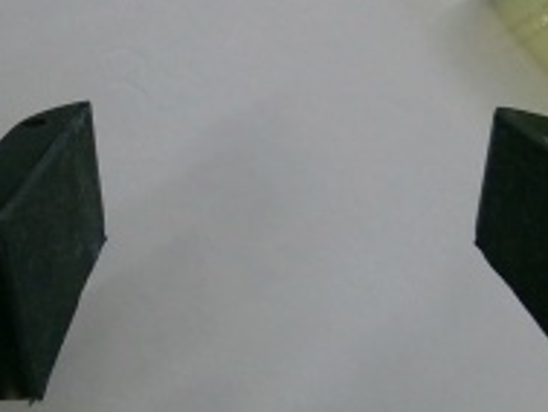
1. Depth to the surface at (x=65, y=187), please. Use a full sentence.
The camera depth at the surface at (x=65, y=187) is 9.1 cm.
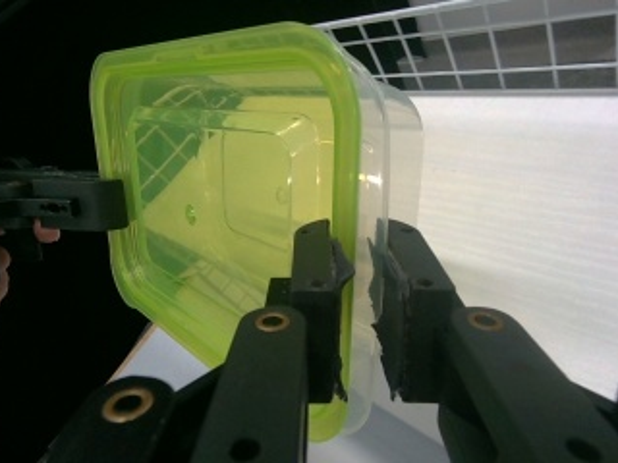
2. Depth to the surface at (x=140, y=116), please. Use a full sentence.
The camera depth at the surface at (x=140, y=116) is 19.8 cm.
